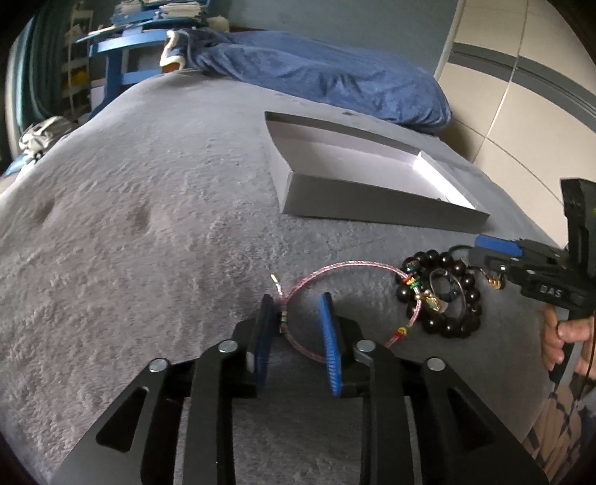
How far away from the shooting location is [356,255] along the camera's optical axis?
0.167m

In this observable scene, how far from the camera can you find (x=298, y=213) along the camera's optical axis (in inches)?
6.99

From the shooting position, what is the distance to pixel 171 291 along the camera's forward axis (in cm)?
10.9

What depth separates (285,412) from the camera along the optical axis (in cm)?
8.1

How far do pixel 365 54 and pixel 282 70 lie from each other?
55.9cm

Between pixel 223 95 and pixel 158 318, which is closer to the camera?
pixel 158 318

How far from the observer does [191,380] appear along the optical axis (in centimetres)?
6.0

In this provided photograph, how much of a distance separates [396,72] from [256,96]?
0.821m

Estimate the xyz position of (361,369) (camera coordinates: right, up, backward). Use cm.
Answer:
(2.0, -4.1, -6.6)

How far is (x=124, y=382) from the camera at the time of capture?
0.067 m

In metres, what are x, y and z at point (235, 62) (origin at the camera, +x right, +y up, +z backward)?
(-0.261, 0.754, -0.744)

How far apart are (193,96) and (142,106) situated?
160 mm

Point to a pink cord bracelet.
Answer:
(335, 269)

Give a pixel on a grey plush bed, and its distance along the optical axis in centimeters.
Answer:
[145, 206], 15.1 centimeters

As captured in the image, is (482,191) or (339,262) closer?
(339,262)

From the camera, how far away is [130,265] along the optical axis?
4.38 inches

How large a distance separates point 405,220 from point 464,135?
177.4 cm

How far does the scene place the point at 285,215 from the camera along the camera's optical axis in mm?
181

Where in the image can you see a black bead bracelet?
[449, 290]

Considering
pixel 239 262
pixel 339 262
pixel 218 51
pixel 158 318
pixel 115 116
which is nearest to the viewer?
pixel 158 318
